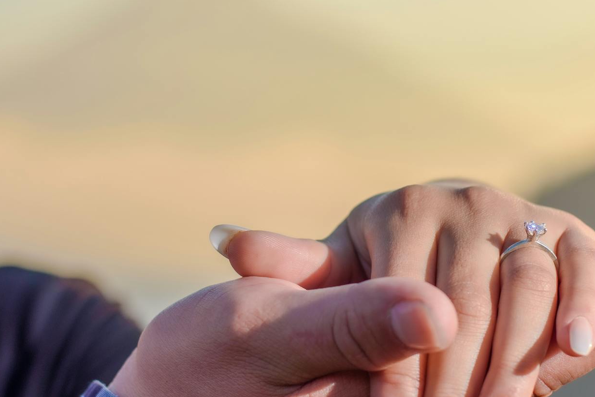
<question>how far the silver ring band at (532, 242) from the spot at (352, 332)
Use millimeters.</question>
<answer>100 mm</answer>
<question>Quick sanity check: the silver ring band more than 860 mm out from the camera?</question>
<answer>No</answer>
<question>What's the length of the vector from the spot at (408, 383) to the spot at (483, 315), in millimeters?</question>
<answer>39 mm</answer>
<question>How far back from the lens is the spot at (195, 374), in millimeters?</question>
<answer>315 mm</answer>
